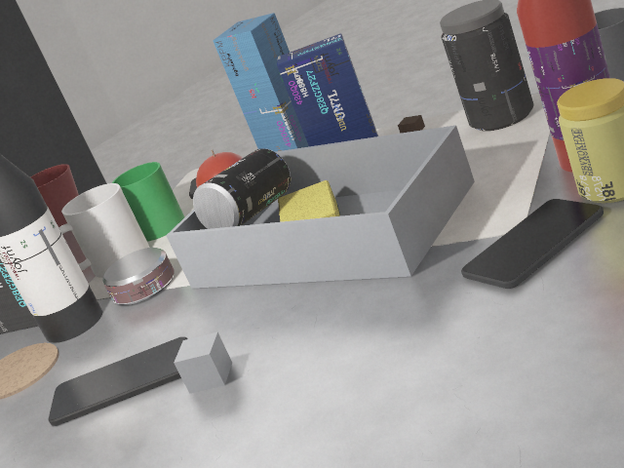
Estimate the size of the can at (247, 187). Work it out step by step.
True span ≈ 13.0 cm
Endpoints: (198, 219), (285, 164)
Apparent span = sqrt((285 - 198)^2 + (219 - 164)^2) = 103 px
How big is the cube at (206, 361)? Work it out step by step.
True span ≈ 5.3 cm
Endpoints: (177, 369), (228, 356)
Apparent span = sqrt((228 - 177)^2 + (369 - 356)^2) = 53 px
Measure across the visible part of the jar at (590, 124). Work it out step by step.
True span ≈ 12.1 cm
Endpoints: (590, 81), (590, 200)
Apparent span = 200 - 81 = 119 px
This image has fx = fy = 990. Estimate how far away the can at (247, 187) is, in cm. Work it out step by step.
Distance from the camera = focal length * true span / apparent span = 990 * 13.0 / 103 = 125.0 cm
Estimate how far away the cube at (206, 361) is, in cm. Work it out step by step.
Distance from the camera = focal length * true span / apparent span = 990 * 5.3 / 53 = 99.0 cm
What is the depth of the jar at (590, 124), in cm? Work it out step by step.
Distance from the camera = focal length * true span / apparent span = 990 * 12.1 / 119 = 100.7 cm
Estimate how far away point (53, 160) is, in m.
2.76
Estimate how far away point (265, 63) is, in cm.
130.0
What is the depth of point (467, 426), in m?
0.78
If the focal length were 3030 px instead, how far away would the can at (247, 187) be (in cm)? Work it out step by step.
Distance from the camera = focal length * true span / apparent span = 3030 * 13.0 / 103 = 382.4 cm
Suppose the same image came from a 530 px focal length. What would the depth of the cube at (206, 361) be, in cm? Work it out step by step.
Distance from the camera = focal length * true span / apparent span = 530 * 5.3 / 53 = 53.0 cm
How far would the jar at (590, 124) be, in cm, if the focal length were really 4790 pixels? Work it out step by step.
Distance from the camera = focal length * true span / apparent span = 4790 * 12.1 / 119 = 487.1 cm
